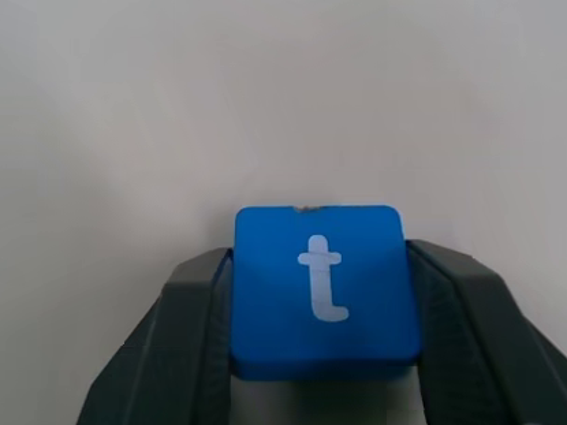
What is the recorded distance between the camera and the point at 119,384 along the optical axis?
0.208ft

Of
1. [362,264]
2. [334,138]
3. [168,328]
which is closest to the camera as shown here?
[168,328]

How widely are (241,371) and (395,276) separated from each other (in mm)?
31

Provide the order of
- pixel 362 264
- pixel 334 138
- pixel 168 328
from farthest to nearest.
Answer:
pixel 334 138
pixel 362 264
pixel 168 328

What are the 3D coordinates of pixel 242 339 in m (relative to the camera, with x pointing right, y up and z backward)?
(-0.007, -0.021, -0.087)

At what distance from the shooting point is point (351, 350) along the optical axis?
0.086 metres

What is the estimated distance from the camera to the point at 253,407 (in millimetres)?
98

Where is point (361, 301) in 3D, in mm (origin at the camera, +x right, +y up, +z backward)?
(13, -15, -91)

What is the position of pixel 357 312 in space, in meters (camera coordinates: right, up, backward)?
(0.012, -0.017, -0.090)

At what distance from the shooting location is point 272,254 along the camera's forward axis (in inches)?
3.81

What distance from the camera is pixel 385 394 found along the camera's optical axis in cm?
10.0

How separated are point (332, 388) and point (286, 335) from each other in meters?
0.020

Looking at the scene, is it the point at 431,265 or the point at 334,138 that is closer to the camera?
the point at 431,265

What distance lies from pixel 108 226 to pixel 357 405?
0.063 meters

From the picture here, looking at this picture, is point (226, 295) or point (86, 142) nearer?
point (226, 295)

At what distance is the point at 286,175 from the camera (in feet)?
0.403

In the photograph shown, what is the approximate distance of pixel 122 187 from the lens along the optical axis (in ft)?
0.393

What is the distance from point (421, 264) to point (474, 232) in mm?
33

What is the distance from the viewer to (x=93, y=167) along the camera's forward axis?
123 mm

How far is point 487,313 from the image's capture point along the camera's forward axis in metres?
0.068

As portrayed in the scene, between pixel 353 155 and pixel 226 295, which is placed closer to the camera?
pixel 226 295

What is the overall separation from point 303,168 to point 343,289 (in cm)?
4.0
